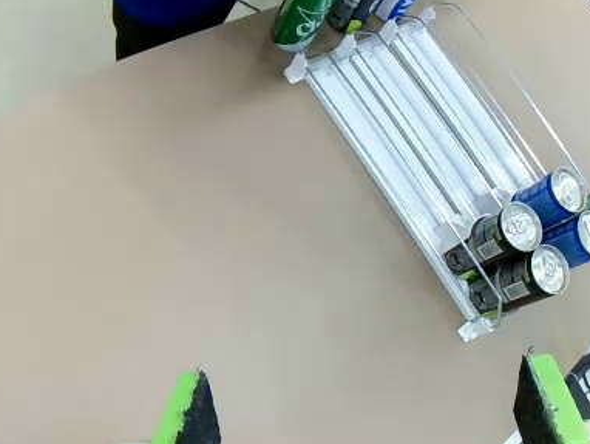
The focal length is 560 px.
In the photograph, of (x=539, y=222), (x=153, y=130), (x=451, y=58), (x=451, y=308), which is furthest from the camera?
(x=451, y=58)

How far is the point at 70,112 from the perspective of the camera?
0.553m

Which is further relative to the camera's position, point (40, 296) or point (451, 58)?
point (451, 58)

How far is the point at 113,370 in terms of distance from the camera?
1.599 ft

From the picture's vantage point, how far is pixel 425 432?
55.9 cm

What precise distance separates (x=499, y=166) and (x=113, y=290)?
502 millimetres

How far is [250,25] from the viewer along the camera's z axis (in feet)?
2.160

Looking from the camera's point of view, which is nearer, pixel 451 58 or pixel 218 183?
pixel 218 183

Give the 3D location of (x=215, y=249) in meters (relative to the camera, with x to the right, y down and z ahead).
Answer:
(-0.080, 0.028, 0.555)

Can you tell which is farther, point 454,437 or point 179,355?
point 454,437

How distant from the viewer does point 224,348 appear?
1.728 feet

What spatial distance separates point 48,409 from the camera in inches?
18.01

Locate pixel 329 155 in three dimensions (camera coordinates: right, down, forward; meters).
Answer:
(0.039, -0.075, 0.632)

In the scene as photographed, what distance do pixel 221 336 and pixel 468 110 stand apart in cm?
44.3

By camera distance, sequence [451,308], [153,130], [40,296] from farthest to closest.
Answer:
[451,308] → [153,130] → [40,296]

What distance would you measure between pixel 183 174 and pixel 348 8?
0.952 ft

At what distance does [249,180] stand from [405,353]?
9.82 inches

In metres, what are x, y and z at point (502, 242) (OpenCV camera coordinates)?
(0.204, 0.020, 0.524)

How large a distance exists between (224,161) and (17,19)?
1350mm

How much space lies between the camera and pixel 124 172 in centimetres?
55.2

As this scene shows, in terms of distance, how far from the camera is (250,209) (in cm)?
58.1

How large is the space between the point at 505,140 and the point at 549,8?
13.96 inches

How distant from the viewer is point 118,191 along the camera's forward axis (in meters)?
0.544
